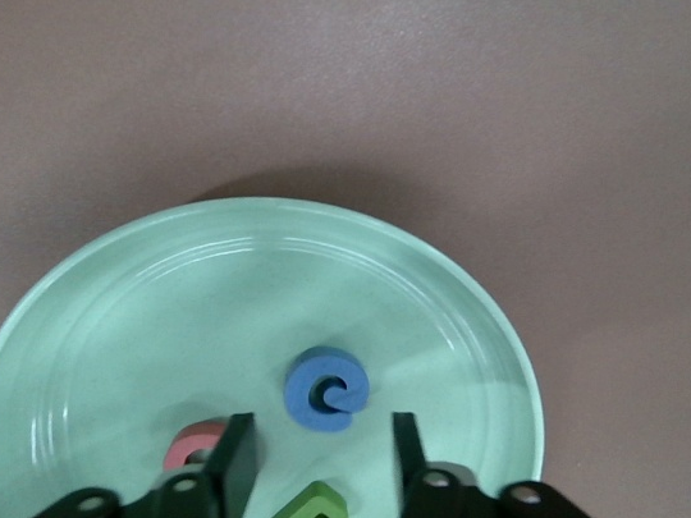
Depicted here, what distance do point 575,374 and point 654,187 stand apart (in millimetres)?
78

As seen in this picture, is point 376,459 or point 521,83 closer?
point 521,83

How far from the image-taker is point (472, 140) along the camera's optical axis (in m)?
0.170

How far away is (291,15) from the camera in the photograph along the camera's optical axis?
0.514 ft

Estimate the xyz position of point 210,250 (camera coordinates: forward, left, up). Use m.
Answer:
(0.170, 0.046, 0.003)

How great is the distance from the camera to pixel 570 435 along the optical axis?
205mm

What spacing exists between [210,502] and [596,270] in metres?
0.154

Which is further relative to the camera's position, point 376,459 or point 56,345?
point 376,459

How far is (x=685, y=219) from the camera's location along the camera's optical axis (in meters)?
0.181

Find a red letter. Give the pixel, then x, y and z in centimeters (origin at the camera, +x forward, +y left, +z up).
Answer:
(193,443), at (18.8, 5.8, -7.0)

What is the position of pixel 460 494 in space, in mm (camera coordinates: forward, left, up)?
(110, -26, -53)

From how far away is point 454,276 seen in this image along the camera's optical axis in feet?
0.513

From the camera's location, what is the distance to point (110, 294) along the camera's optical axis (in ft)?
0.563

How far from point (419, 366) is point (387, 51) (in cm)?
11.3

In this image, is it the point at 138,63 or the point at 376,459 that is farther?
the point at 376,459

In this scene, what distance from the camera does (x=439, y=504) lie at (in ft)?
0.345

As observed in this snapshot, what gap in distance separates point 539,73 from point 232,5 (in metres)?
0.103

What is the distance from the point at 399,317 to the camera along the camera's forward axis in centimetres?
18.3
